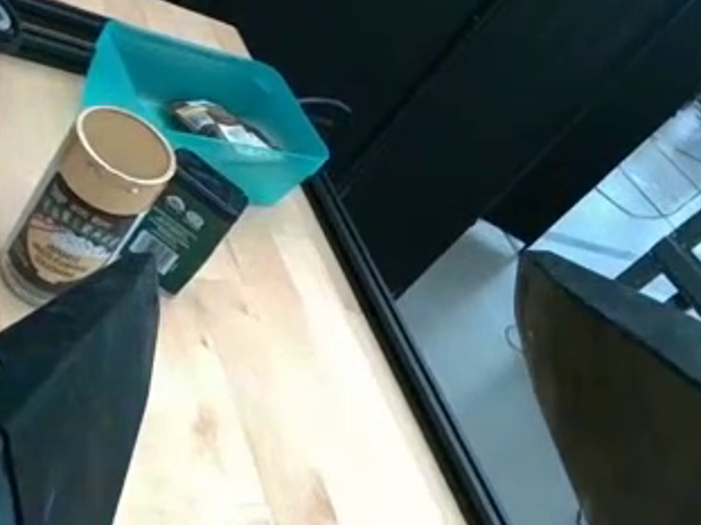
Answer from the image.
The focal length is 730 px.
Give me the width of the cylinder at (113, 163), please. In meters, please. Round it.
~0.05 metres
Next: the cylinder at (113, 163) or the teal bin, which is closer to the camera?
the cylinder
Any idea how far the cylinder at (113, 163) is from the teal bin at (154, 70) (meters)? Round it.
~0.24 metres
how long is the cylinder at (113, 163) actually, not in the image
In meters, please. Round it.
~0.12 metres
